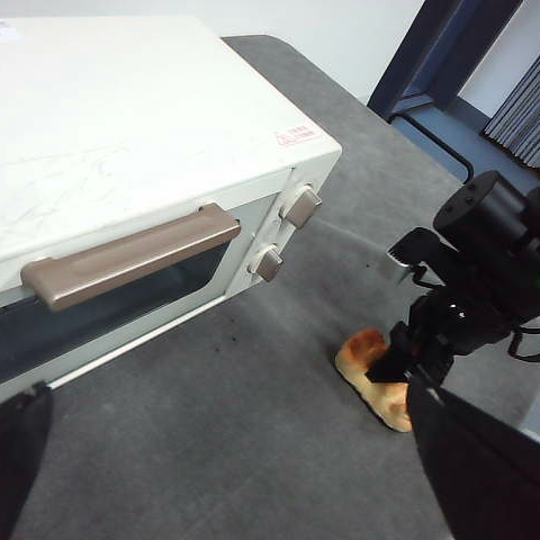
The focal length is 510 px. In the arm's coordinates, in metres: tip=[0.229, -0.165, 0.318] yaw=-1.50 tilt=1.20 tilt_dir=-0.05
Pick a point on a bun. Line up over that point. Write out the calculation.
Bun: at (353, 362)
Going straight down, the gripper lands: below the picture
Offset right in the picture ≈ 0.207 m
Offset up in the picture ≈ 0.248 m
Picture right, in the arm's axes = (cos(yaw), sin(yaw)) = (cos(-1.50), sin(-1.50)) = (0.071, -0.997)
Picture up, in the arm's axes = (-sin(yaw), cos(yaw)) = (0.997, 0.071)
Move = offset right * picture right + offset up * picture up = 0.207 * (0.071, -0.997) + 0.248 * (0.997, 0.071) = (0.262, -0.189) m
New position = tip + move = (0.229, -0.165) + (0.262, -0.189) = (0.491, -0.354) m
Length of the move = sqrt(0.262^2 + (-0.189)^2) = 0.323 m
Lined up to begin with (within 0.02 m)? 0.323 >= 0.02, so no
